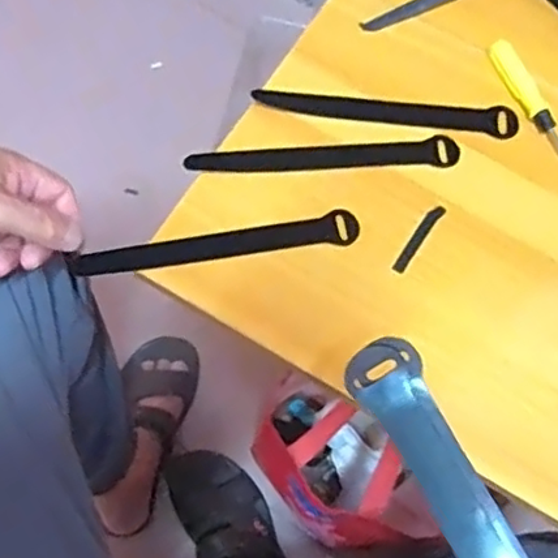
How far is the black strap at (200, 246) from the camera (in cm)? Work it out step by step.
Endpoints: (68, 261), (359, 226)
True size ~ 20.4 cm
Apparent size = sqrt((359 - 68)**2 + (261 - 226)**2) = 293 px
Focal length ~ 740 px
Depth = focal length * true size / apparent size = 740 * 20.4 / 293 = 51.5 cm
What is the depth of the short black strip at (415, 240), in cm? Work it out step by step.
Endpoints: (441, 206), (394, 272)
True size ~ 5.8 cm
Apparent size = sqrt((441 - 394)**2 + (272 - 206)**2) = 81 px
Depth = focal length * true size / apparent size = 740 * 5.8 / 81 = 53.0 cm
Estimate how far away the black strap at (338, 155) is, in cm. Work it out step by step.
Endpoints: (184, 160), (460, 152)
True size ~ 20.3 cm
Apparent size = sqrt((460 - 184)**2 + (160 - 152)**2) = 276 px
Depth = focal length * true size / apparent size = 740 * 20.3 / 276 = 54.4 cm
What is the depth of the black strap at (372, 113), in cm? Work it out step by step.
Endpoints: (256, 103), (519, 123)
True size ~ 19.8 cm
Apparent size = sqrt((519 - 256)**2 + (123 - 103)**2) = 264 px
Depth = focal length * true size / apparent size = 740 * 19.8 / 264 = 55.5 cm
